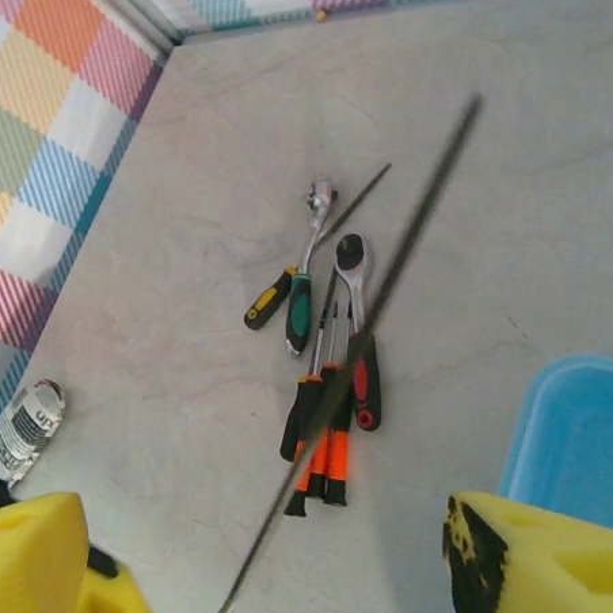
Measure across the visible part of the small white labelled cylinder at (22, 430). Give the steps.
Actual size ≈ 5.9 cm
Edge pixels: (0, 415), (45, 445)
Size in pixels = sqrt((45 - 0)^2 + (445 - 415)^2) = 54 px
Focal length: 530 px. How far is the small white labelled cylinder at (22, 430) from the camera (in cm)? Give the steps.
Distance = focal length * actual size / size in pixels = 530 * 5.9 / 54 = 57.9 cm
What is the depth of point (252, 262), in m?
0.477
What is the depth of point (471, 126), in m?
0.390
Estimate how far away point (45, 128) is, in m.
0.657
